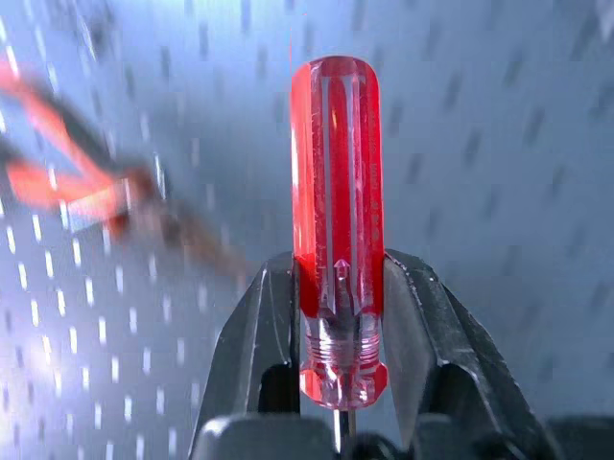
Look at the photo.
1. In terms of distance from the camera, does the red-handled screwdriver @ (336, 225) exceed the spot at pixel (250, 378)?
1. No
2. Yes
2
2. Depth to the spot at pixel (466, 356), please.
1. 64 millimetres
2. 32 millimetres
1
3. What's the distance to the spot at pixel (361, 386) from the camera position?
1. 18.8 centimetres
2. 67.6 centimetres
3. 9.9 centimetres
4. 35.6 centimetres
3
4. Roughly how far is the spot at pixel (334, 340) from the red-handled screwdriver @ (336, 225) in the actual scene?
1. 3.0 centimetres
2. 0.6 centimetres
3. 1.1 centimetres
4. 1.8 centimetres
1
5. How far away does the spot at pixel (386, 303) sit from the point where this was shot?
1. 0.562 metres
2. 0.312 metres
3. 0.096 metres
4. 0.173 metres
3
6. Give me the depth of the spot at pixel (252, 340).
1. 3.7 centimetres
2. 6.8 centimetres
2
